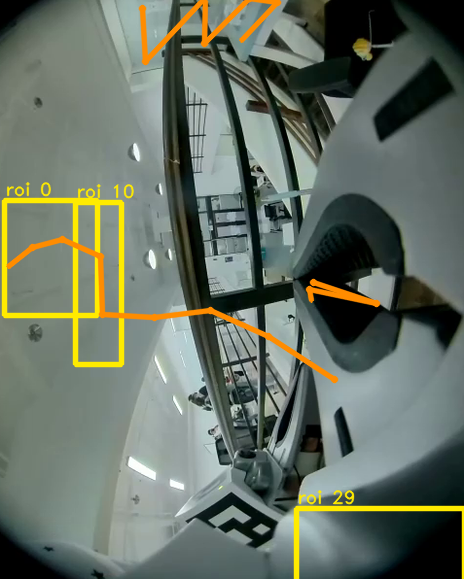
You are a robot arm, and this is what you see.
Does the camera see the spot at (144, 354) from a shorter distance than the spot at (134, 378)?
No
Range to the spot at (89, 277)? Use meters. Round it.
Approximately 2.4 meters
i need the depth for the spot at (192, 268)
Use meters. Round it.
Approximately 0.4 meters
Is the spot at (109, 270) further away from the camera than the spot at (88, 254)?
Yes
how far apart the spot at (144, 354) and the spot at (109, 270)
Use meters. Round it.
Approximately 2.3 meters
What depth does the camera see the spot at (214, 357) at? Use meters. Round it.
Approximately 0.5 meters
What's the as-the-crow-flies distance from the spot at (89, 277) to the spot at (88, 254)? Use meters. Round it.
Approximately 0.5 meters
